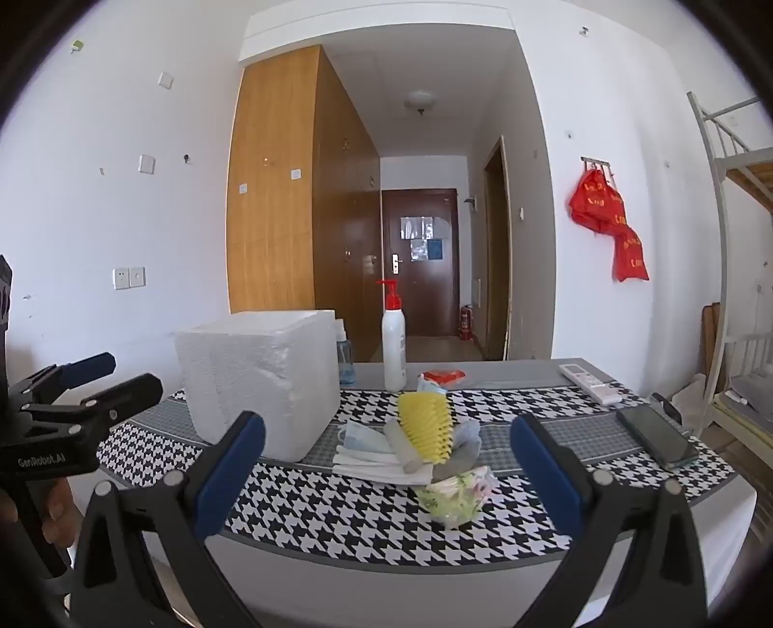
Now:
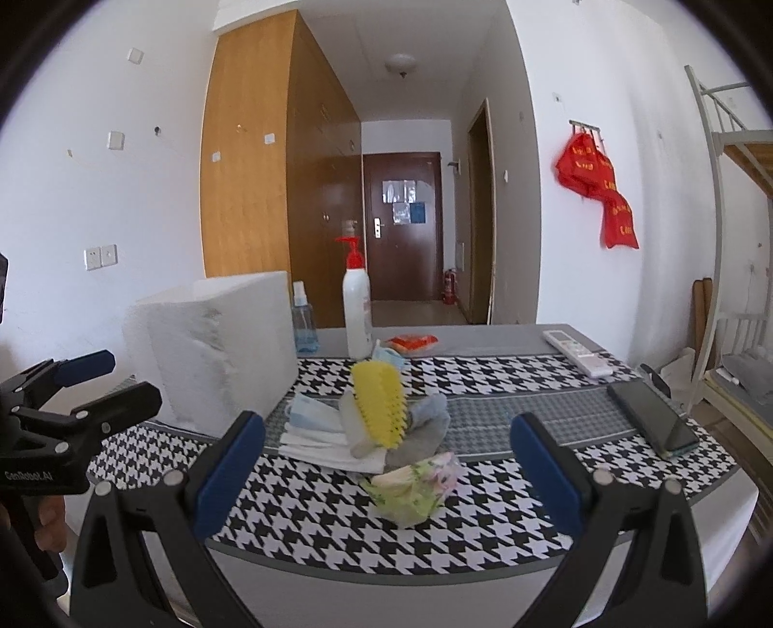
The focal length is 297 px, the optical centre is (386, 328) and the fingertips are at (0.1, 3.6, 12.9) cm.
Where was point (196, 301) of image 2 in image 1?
[267, 335]
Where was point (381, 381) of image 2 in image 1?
[434, 408]
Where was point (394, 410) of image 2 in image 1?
[443, 432]
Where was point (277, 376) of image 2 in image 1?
[326, 405]
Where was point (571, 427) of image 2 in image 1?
[585, 447]
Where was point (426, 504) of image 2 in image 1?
[469, 508]
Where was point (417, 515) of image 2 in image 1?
[464, 517]
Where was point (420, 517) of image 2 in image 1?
[465, 519]
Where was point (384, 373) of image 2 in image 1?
[437, 402]
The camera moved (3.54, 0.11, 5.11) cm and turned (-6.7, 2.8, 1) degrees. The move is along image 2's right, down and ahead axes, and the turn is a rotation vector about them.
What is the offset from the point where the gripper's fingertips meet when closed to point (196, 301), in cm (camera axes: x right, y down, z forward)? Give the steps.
Same point in image 1: (267, 335)
Lens distortion: too large to triangulate
Estimated depth ≈ 22.9 cm
Right of the camera ≈ -17.3 cm
Down from the camera ≈ -2.5 cm
From the fingertips = (right, down, depth) - fingertips = (-17.3, -2.5, 22.9) - (0.1, 3.6, 12.9) = (-17.4, -6.1, 10.0) cm
Is that point where the fingertips would close? no
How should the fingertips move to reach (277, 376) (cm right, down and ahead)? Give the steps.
Same point in image 1: (326, 405)
Lens distortion: too large to triangulate
Estimated depth ≈ 35.6 cm
Right of the camera ≈ -13.9 cm
Down from the camera ≈ 6.1 cm
From the fingertips = (right, down, depth) - fingertips = (-13.9, 6.1, 35.6) - (0.1, 3.6, 12.9) = (-14.0, 2.5, 22.7) cm
Is that point where the fingertips would close? no
